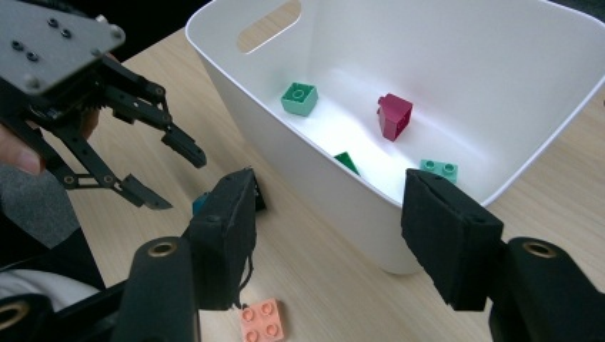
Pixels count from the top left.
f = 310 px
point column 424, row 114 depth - 33.8 cm.
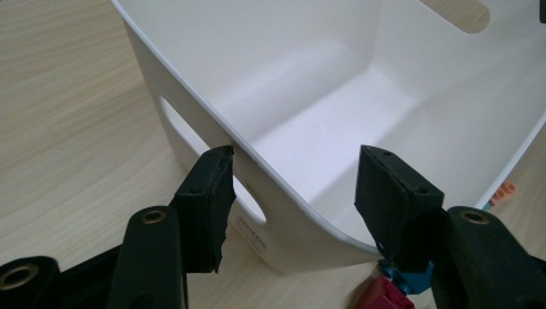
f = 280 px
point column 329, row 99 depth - 29.2 cm.
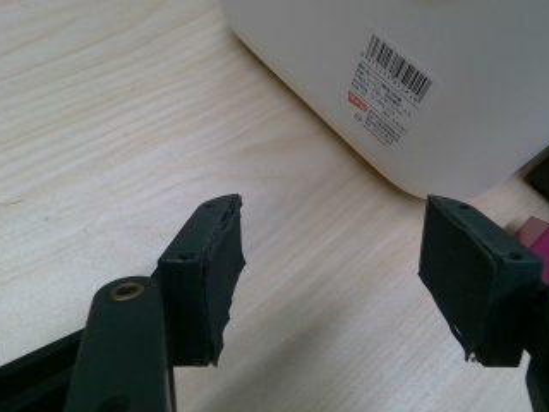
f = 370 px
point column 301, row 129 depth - 17.6 cm.
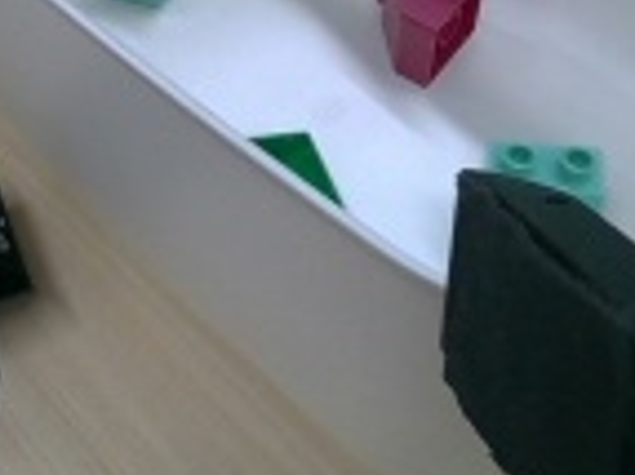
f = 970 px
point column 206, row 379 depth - 29.9 cm.
